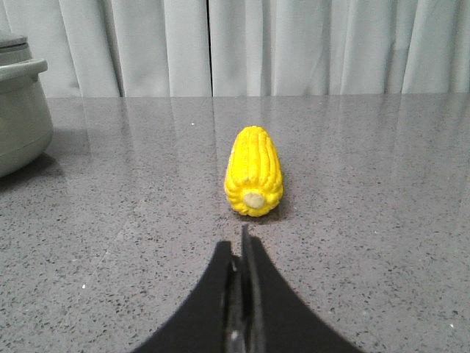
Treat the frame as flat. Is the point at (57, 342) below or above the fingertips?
below
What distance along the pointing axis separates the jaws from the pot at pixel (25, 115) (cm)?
approx. 28 cm
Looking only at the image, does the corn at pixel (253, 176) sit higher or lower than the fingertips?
higher
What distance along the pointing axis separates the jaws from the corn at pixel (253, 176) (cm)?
approx. 18 cm
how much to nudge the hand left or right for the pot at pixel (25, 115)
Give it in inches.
left: 9 in
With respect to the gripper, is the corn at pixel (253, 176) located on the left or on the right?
right
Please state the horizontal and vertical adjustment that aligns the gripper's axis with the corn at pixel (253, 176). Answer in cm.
right: 1 cm; down: 4 cm
